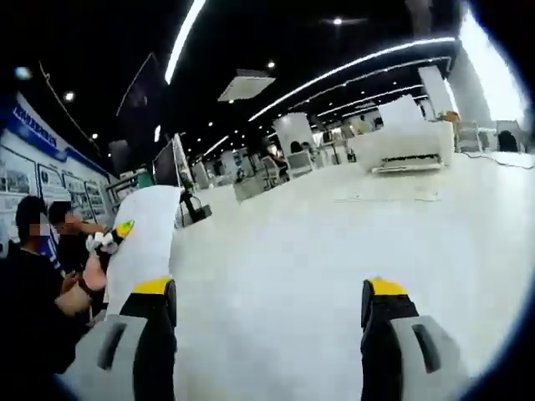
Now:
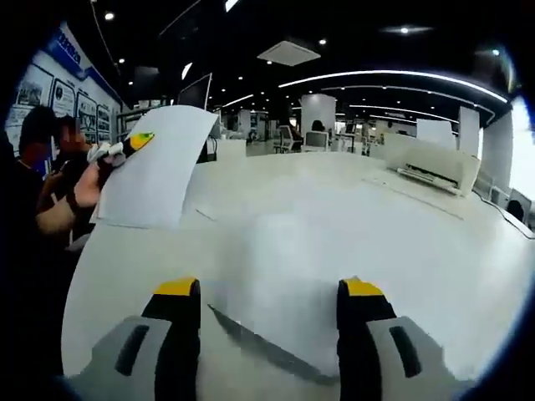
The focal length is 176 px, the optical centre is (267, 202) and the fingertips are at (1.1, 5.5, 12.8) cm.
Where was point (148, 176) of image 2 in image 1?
[138, 260]
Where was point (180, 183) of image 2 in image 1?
[163, 259]
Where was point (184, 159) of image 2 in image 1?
[161, 240]
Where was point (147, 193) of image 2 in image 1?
[140, 271]
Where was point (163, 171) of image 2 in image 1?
[148, 254]
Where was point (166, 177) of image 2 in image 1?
[152, 259]
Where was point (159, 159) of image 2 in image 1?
[142, 241]
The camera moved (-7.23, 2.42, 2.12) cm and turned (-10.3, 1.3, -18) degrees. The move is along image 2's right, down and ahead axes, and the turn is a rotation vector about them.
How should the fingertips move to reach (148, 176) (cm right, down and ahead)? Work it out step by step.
Match in image 1: (138, 260)
Lens distortion: too large to triangulate
Estimated depth ≈ 23.4 cm
Right of the camera ≈ -19.2 cm
Down from the camera ≈ -4.2 cm
Offset = (right, down, depth) - fingertips = (-19.2, -4.2, 23.4) - (1.1, 5.5, 12.8) = (-20.3, -9.7, 10.6) cm
Would closing now pinch that exact spot? no
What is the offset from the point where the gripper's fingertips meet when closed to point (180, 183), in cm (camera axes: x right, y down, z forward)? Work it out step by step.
Match in image 1: (163, 259)
Lens distortion: too large to triangulate
Estimated depth ≈ 23.6 cm
Right of the camera ≈ -12.9 cm
Down from the camera ≈ -2.9 cm
Offset = (right, down, depth) - fingertips = (-12.9, -2.9, 23.6) - (1.1, 5.5, 12.8) = (-14.0, -8.4, 10.8) cm
Would closing now pinch that exact spot? no
